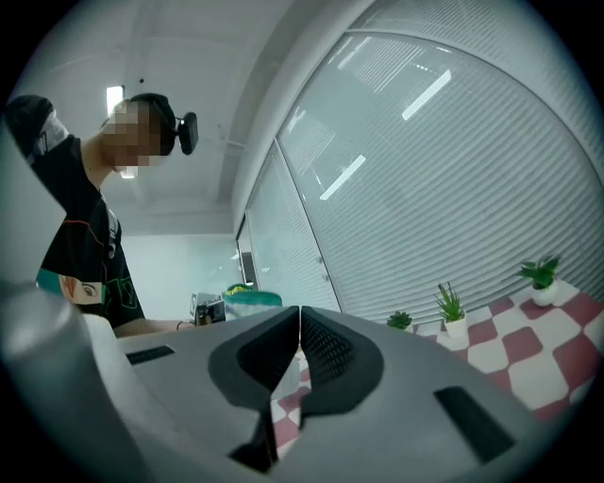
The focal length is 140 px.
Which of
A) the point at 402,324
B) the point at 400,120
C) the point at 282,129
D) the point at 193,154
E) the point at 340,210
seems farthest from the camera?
the point at 193,154

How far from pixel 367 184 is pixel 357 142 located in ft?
0.66

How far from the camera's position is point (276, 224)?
1.14 m

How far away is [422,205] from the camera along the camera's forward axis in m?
0.36

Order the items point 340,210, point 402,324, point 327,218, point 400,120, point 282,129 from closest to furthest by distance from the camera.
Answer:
point 402,324 → point 400,120 → point 340,210 → point 327,218 → point 282,129

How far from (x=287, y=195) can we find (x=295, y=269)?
0.53m

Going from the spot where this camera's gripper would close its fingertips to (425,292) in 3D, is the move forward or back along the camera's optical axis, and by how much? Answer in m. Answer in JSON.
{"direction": "forward", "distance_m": 0.253}

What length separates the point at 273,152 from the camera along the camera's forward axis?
3.936ft

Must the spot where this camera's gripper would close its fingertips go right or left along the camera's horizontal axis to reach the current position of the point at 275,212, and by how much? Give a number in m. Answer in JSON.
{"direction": "left", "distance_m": 0.229}

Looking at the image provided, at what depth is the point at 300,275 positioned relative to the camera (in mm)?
901

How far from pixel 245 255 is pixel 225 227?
689 mm

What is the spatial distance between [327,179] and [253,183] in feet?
3.87

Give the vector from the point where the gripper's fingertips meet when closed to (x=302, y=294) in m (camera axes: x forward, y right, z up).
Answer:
(0.787, 0.002, -0.311)

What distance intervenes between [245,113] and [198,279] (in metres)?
2.60

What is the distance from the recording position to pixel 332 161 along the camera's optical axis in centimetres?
64.8

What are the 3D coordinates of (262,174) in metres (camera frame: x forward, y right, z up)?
(1.407, -0.429, 0.682)

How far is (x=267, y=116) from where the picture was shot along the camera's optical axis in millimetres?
1287

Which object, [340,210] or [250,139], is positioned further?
[250,139]

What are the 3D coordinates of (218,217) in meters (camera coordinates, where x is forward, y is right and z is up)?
(2.557, -1.673, 0.429)

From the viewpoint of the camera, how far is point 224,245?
2.38 metres

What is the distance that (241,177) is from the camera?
208.9 cm

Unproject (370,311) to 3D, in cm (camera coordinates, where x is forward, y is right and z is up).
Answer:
(52.8, 28.2, -30.5)

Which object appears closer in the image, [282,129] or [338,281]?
[338,281]

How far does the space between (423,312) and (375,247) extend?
0.945 feet

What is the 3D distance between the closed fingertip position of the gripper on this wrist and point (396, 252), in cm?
47.0

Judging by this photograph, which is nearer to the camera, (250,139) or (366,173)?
(366,173)

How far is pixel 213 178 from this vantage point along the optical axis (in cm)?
227.0
